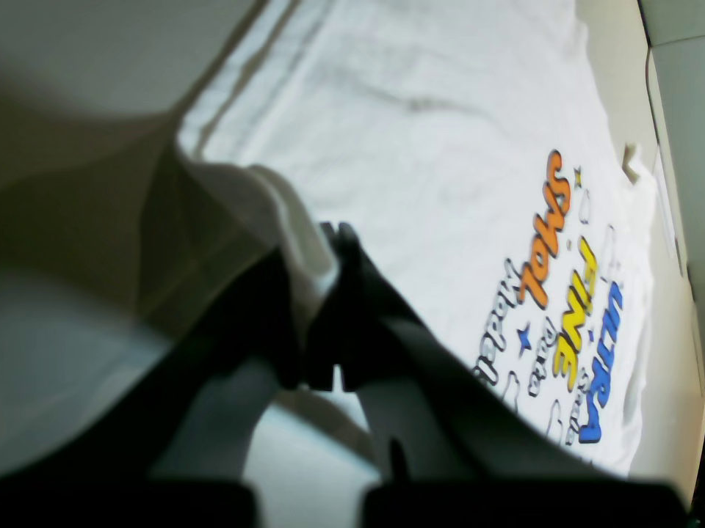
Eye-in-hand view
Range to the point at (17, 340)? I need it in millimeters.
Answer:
98 mm
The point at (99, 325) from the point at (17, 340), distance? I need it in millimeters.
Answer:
20 mm
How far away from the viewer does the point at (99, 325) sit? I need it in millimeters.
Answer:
111 mm
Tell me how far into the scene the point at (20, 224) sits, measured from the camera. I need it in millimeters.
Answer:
98 mm
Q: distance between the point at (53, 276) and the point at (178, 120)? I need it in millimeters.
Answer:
62 mm
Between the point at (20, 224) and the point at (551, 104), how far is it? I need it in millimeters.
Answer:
387 mm
